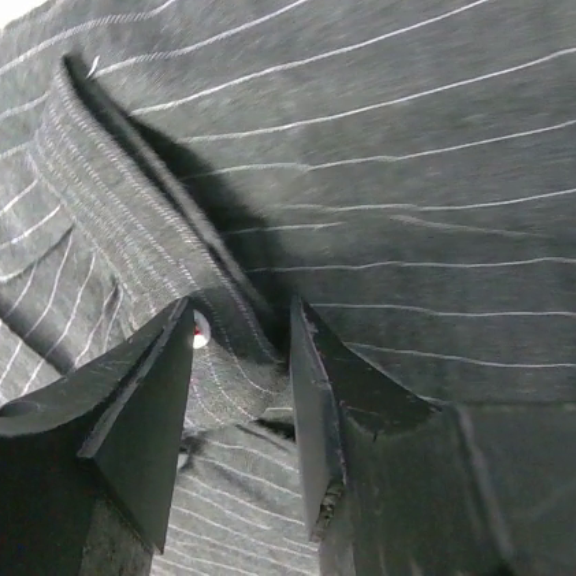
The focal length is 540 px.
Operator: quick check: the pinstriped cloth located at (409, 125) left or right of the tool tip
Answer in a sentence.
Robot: To line up with the pinstriped cloth, the gripper must shift right.
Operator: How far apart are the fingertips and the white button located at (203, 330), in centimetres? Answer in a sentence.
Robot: The straight-line distance between the gripper tips and the white button located at (203, 330) is 1.2 centimetres.
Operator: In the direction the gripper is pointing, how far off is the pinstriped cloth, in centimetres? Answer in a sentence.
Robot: Measured along the approach axis, the fingertips are short of the pinstriped cloth by 0.5 centimetres.
